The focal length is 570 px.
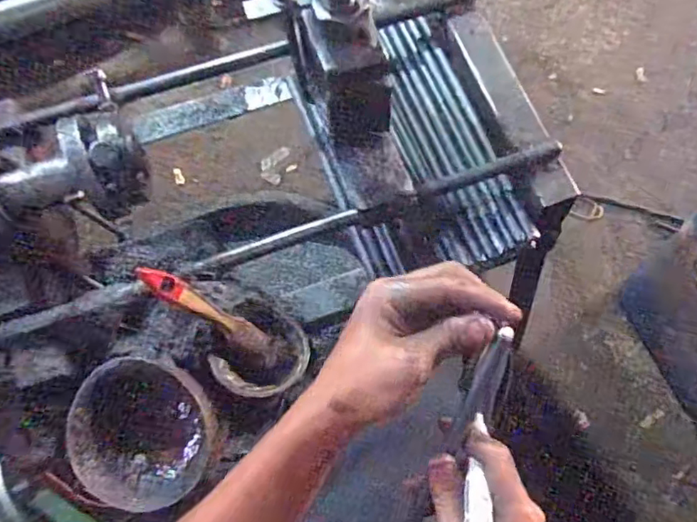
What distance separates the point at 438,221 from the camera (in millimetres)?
568

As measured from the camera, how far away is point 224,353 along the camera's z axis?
51.2 cm

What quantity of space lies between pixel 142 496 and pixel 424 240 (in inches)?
13.76

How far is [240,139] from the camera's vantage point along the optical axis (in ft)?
4.68

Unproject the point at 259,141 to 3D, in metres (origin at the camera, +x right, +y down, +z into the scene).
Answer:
(-0.212, -0.290, 1.443)

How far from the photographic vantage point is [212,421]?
0.51m

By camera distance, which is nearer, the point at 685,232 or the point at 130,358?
the point at 130,358

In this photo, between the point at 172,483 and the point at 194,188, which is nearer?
the point at 172,483

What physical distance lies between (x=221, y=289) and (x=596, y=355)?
899 mm

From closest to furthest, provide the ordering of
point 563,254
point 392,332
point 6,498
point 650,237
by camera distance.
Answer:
point 392,332 → point 6,498 → point 563,254 → point 650,237

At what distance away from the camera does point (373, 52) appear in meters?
0.46

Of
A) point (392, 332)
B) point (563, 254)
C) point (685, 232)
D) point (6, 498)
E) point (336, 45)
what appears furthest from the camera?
point (563, 254)

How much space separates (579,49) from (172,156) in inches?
42.34

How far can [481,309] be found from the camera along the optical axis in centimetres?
33.3

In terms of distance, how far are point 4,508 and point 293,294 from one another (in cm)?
30.5

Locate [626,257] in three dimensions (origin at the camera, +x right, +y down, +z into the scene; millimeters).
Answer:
(641, -7, 1247)

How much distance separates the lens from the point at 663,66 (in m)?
1.48

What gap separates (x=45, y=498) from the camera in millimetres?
526

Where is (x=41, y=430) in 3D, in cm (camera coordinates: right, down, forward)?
(-30.5, 17.2, 59.5)

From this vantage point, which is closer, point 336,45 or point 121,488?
point 336,45

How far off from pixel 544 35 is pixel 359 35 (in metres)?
1.24

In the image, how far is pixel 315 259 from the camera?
55.2cm

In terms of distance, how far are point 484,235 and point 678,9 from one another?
1.43 metres
